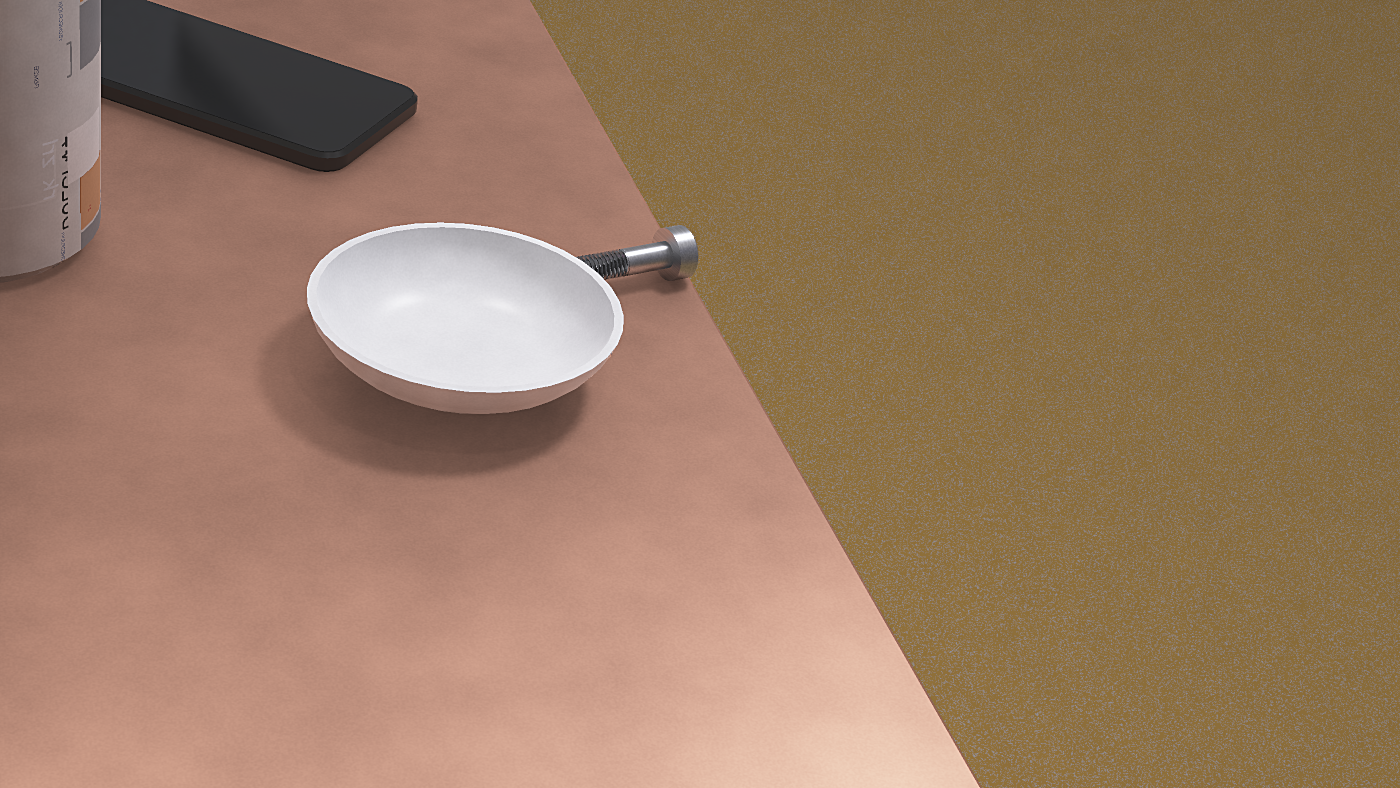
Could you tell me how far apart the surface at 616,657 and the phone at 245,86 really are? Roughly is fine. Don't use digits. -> thirty-three centimetres
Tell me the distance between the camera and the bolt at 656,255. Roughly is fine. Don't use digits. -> seventy-two centimetres
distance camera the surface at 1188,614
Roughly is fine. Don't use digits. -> one hundred ninety-five centimetres
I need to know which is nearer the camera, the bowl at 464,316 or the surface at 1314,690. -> the bowl at 464,316
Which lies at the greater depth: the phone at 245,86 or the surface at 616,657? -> the phone at 245,86
